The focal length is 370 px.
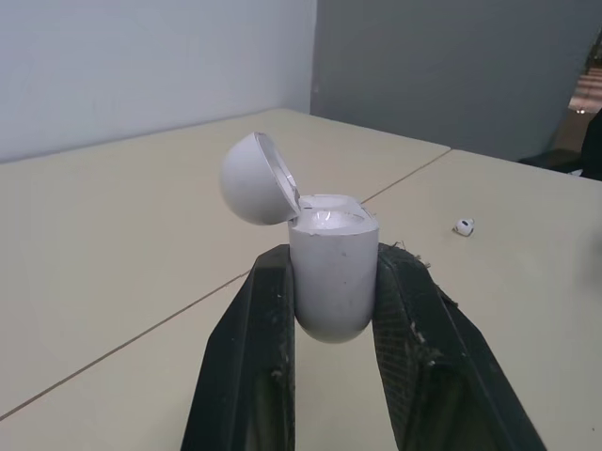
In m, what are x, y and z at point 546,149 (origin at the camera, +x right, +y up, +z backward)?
(0.553, 0.172, -0.822)

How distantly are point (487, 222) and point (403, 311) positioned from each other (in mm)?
340

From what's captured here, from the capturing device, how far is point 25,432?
16.4 cm

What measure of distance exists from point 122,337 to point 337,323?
0.596 feet

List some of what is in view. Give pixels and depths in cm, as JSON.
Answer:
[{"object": "white earbud case", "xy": [331, 273], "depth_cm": 7.6}]

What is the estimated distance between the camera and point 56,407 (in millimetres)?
175

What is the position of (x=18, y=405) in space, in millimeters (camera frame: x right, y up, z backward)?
(-135, -86, -175)

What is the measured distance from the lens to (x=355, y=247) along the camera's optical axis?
75 millimetres

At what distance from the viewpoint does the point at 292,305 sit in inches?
2.83

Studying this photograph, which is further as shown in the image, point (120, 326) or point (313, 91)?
point (313, 91)

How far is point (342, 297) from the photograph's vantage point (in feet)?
0.253

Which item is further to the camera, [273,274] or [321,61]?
[321,61]

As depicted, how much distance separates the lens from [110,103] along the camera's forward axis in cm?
53.9

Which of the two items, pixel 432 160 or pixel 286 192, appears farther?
pixel 432 160

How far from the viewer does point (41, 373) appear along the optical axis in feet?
0.626

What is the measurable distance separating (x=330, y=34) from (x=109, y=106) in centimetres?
48.6

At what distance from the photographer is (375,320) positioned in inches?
3.26
